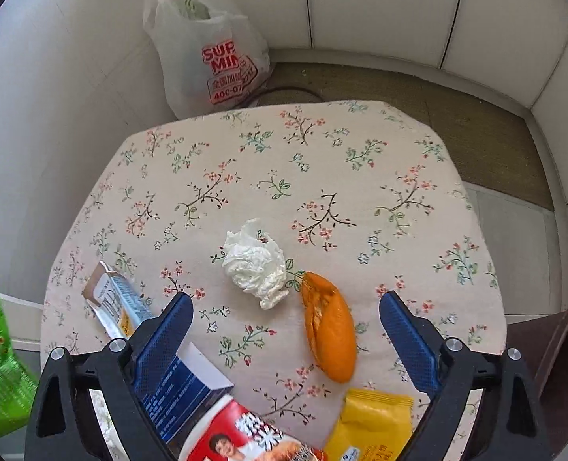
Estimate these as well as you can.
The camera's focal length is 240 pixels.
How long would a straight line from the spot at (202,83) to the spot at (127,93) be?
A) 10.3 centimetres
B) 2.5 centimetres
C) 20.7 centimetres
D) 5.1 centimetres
C)
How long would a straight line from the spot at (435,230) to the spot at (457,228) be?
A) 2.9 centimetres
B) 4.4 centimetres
A)
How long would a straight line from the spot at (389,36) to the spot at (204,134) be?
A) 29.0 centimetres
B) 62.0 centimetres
B)
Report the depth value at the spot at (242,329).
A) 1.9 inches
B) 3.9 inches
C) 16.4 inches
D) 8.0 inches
D)
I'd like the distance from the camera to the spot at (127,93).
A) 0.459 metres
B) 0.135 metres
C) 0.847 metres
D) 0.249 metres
A)
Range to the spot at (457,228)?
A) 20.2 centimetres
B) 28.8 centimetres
A)
